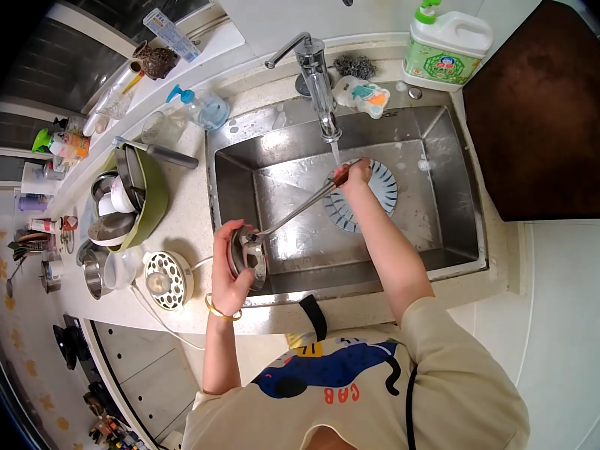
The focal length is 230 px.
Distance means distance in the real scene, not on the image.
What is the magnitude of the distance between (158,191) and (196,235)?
5.73 inches

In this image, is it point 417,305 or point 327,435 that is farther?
point 417,305

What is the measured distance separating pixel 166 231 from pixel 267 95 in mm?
438

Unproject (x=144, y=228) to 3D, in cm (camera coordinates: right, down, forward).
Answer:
(-39.1, 0.0, 48.5)

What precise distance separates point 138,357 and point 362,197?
1938 mm

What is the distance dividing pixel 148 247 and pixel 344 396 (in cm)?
64.9

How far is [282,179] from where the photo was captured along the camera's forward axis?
70.3 centimetres

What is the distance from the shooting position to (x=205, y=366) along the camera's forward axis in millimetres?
299

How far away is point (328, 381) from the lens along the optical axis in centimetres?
25.4

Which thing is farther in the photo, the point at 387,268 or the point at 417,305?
the point at 387,268

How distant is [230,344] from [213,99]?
0.54 m

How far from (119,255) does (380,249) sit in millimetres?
798

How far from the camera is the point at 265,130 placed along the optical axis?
1.642ft

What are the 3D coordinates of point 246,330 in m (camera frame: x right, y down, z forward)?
(-0.135, 0.251, 0.509)

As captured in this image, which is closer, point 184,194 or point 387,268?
point 387,268

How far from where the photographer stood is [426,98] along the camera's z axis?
0.41 metres

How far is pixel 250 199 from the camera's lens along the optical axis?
27.40 inches

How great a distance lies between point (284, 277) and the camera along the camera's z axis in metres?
0.70

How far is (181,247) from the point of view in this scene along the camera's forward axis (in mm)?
547

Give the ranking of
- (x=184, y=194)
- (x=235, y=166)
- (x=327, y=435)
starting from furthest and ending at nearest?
1. (x=235, y=166)
2. (x=184, y=194)
3. (x=327, y=435)

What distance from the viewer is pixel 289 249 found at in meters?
0.69

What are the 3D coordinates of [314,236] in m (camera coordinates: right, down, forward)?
(0.042, 0.034, 0.680)

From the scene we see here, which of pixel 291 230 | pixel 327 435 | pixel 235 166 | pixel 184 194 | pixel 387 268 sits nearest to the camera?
pixel 327 435
